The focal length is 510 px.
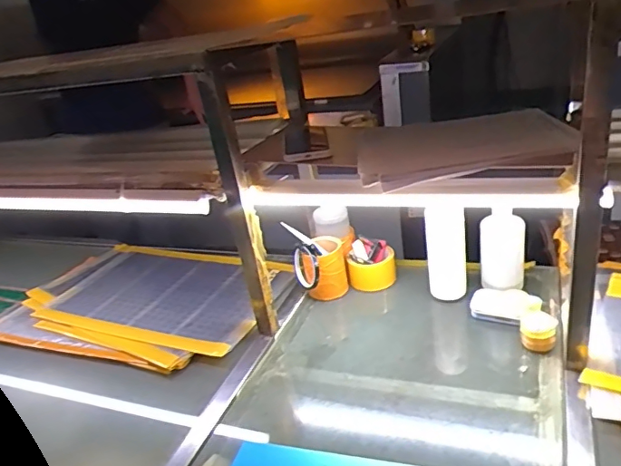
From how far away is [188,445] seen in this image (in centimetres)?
71.5

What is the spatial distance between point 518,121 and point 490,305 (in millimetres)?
308

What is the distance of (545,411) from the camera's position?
0.699 meters

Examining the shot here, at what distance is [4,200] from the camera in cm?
89.7

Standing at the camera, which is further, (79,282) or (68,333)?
(79,282)

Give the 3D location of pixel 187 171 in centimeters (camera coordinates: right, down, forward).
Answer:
(-19.9, -9.9, 82.9)

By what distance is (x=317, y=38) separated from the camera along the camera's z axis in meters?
1.990

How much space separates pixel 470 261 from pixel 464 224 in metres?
0.101

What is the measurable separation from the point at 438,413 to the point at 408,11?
171.3 cm

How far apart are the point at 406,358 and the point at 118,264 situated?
0.679 metres

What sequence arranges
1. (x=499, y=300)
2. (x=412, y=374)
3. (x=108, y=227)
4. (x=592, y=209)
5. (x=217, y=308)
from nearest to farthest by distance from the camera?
1. (x=592, y=209)
2. (x=412, y=374)
3. (x=499, y=300)
4. (x=217, y=308)
5. (x=108, y=227)

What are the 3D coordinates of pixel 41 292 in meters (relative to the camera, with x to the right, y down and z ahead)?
(-0.564, 0.124, 1.078)

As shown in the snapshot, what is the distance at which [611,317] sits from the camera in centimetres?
81.9

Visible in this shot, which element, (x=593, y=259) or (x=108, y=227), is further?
(x=108, y=227)

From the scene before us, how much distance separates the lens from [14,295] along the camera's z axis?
3.574 ft

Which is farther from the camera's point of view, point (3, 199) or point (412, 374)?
point (3, 199)

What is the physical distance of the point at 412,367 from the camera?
0.796 metres

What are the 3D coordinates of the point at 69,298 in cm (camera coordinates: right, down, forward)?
(-49.1, 13.4, 104.9)

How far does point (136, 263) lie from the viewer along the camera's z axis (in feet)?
3.755

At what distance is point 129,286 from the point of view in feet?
3.514

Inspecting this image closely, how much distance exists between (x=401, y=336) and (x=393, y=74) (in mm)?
1024

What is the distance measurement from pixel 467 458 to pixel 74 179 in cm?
72.3

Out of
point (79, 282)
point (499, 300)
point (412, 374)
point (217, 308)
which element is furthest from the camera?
point (79, 282)
